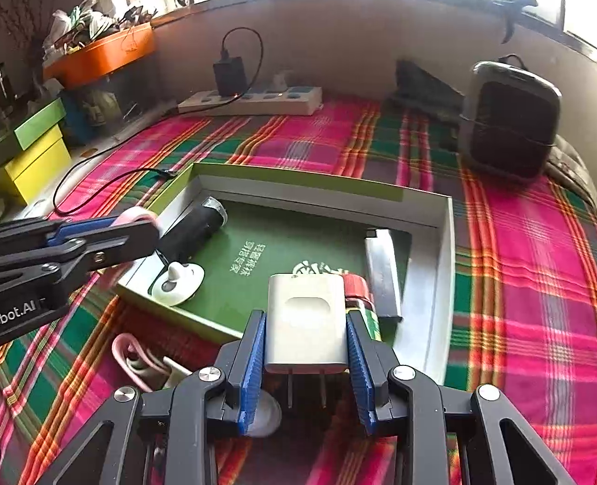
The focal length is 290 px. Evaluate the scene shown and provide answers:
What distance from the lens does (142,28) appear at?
413mm

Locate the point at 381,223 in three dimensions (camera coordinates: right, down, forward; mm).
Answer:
(69, -16, 231)

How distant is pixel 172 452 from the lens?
1.85 inches

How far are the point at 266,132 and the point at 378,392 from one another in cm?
36.7

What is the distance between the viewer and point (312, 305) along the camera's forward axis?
0.371ft

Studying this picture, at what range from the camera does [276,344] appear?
0.105 m

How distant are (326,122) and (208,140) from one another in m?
0.172

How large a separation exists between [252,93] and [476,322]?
0.463 metres

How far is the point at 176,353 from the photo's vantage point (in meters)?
0.174

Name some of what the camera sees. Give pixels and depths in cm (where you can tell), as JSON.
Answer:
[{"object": "orange shelf", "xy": [103, 55], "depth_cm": 36.2}, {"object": "yellow-green box", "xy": [31, 153]}, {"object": "white plug adapter", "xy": [306, 323], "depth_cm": 10.9}]

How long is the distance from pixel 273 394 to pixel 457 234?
19.4 cm

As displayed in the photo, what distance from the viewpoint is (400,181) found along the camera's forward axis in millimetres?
277

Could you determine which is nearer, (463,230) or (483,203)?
(463,230)

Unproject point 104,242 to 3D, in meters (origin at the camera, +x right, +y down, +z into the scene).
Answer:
(-0.084, 0.000, 0.105)

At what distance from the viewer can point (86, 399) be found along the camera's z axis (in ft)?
0.478

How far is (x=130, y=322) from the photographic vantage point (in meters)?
0.191

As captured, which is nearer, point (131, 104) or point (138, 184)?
point (138, 184)
